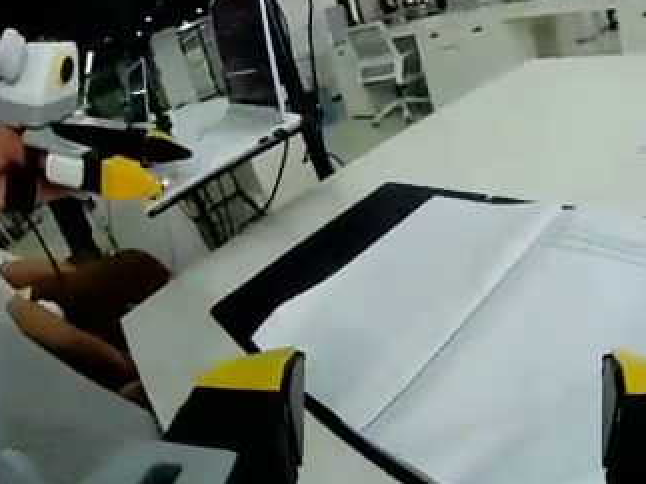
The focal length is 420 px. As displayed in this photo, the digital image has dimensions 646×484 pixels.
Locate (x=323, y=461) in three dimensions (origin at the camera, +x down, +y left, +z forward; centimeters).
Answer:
(15.4, 1.0, 27.2)

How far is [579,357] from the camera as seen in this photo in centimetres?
23.7

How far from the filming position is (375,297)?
398 mm

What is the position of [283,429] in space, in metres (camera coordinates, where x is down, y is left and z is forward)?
(0.041, 0.011, 0.088)

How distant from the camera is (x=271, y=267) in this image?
536mm

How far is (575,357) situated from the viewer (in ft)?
0.783

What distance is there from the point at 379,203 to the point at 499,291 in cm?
27.6

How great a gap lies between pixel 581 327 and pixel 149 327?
0.497m

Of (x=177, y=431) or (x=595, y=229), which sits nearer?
(x=177, y=431)

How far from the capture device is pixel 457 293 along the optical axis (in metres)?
0.351

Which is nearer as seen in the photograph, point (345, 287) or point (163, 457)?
point (163, 457)

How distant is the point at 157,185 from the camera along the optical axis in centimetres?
27.9

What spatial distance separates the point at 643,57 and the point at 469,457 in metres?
1.016

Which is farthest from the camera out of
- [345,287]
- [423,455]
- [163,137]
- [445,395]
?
[345,287]

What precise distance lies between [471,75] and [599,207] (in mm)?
2491

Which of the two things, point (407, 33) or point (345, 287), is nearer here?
point (345, 287)

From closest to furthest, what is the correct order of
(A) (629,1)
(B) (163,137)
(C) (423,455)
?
(C) (423,455) < (B) (163,137) < (A) (629,1)

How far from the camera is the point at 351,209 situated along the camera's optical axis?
592 millimetres

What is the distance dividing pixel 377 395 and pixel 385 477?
0.066m

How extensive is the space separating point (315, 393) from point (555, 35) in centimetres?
341.3

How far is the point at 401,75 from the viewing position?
3.009 meters

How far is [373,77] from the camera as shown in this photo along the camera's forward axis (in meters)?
3.165

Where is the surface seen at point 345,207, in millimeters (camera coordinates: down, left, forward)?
(-50, -31, 606)
